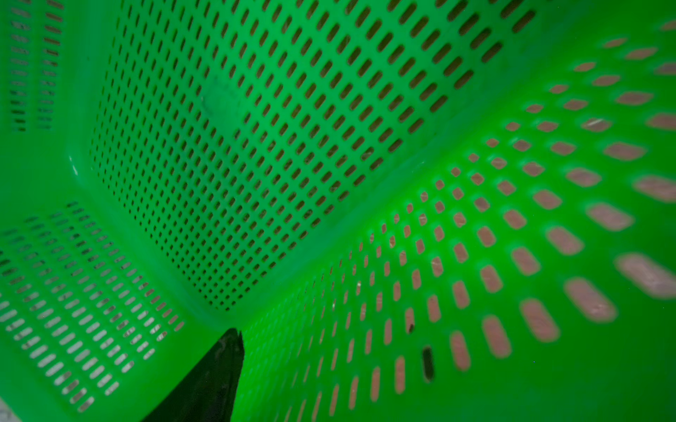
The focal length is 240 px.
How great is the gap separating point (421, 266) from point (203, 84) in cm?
15.3

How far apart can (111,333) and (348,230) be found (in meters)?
0.19

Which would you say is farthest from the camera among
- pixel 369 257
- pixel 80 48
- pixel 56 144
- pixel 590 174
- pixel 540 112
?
pixel 56 144

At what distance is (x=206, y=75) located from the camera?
0.14 metres

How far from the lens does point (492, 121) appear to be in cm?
10.1

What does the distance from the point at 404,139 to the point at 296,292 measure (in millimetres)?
112

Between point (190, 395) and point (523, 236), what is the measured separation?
10.2cm

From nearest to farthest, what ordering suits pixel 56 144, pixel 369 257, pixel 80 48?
1. pixel 369 257
2. pixel 80 48
3. pixel 56 144

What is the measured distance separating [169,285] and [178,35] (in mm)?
181

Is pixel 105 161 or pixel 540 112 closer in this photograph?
pixel 540 112

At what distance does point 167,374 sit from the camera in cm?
18.3

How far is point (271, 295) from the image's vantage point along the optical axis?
0.580 ft

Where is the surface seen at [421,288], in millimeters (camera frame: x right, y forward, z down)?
(33, 82, 26)

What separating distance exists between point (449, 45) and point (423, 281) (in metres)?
0.09

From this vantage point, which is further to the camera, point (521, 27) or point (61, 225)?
point (61, 225)

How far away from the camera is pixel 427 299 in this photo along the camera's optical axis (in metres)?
0.08

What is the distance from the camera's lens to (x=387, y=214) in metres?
0.12

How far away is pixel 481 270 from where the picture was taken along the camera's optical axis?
7.0cm

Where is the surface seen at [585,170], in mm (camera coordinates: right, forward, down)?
(69, 63, -9)

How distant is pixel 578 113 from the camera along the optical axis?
0.241 feet

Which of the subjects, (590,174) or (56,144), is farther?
(56,144)

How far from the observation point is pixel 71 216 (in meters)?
0.20

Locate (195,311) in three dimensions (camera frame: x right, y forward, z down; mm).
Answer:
(-116, 209, 85)
